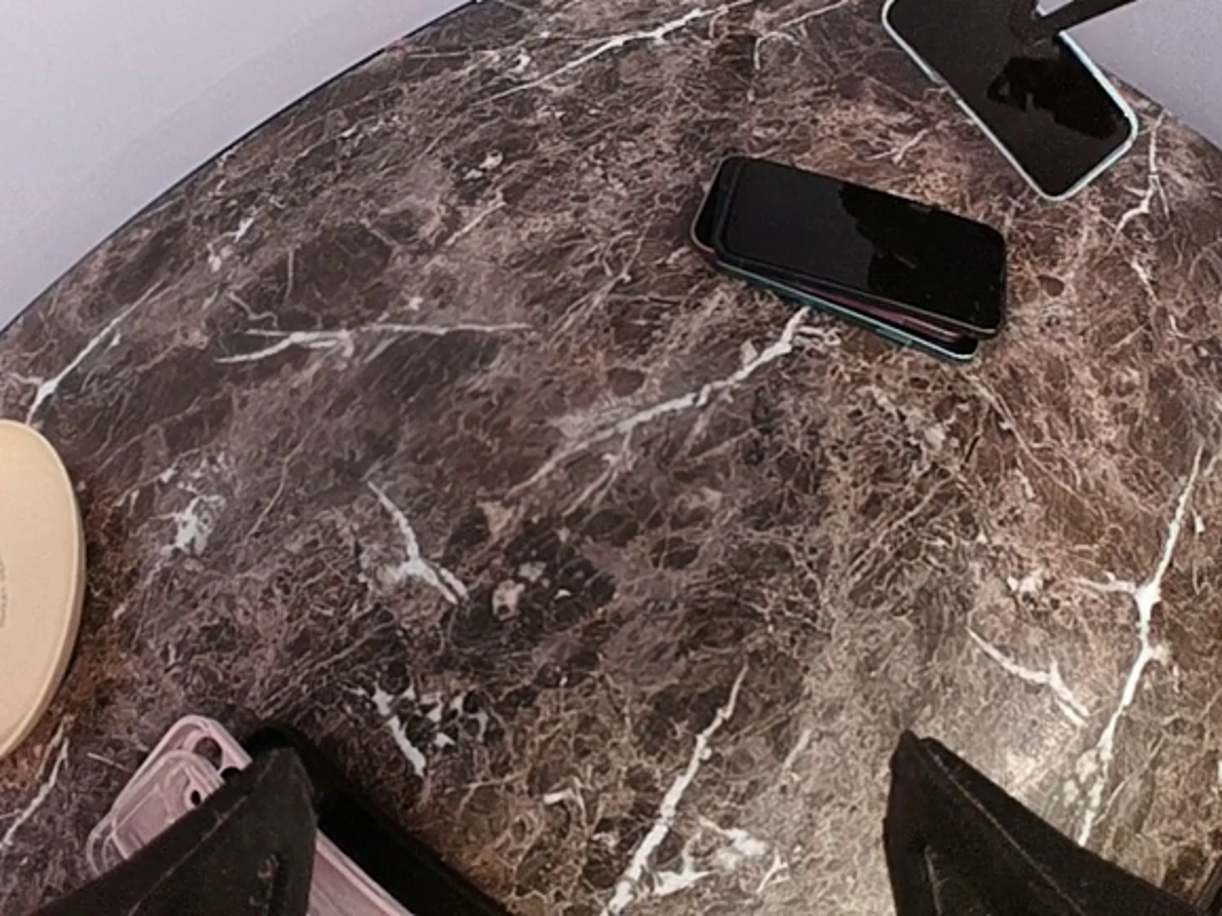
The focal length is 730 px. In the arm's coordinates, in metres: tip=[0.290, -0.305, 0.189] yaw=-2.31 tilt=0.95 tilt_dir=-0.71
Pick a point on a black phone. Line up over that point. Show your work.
Black phone: at (847, 241)
Going straight down, the gripper lands at: (624, 797)
Gap right in the picture ≈ 0.117 m
Gap up in the picture ≈ 0.235 m
Picture right, in the arm's axes = (cos(yaw), sin(yaw)) = (cos(-2.31), sin(-2.31)) = (-0.674, -0.739)
Picture up, in the arm's axes = (-sin(yaw), cos(yaw)) = (0.739, -0.674)
Move = gap right × picture right + gap up × picture up = 0.117 × (-0.674, -0.739) + 0.235 × (0.739, -0.674) = (0.095, -0.245) m
Target = tip + move = (0.290, -0.305) + (0.095, -0.245) = (0.385, -0.550) m
Length of the move = √(0.095² + (-0.245)²) = 0.263 m
Already lined up (within 0.02 m)? 0.263 ≥ 0.02, so no
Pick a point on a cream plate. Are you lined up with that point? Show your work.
Cream plate: at (3, 520)
Going straight down, the gripper lands at: (624, 797)
Gap right in the picture ≈ -0.335 m
Gap up in the picture ≈ 0.107 m
Picture right, in the arm's axes = (cos(yaw), sin(yaw)) = (cos(-2.31), sin(-2.31)) = (-0.674, -0.739)
Picture up, in the arm's axes = (-sin(yaw), cos(yaw)) = (0.739, -0.674)
Move = gap right × picture right + gap up × picture up = -0.335 × (-0.674, -0.739) + 0.107 × (0.739, -0.674) = (0.305, 0.175) m
Target = tip + move = (0.290, -0.305) + (0.305, 0.175) = (0.595, -0.130) m
Length of the move = √(0.305² + 0.175²) = 0.352 m
Lined up (within 0.02 m)? 0.352 ≥ 0.02, so no
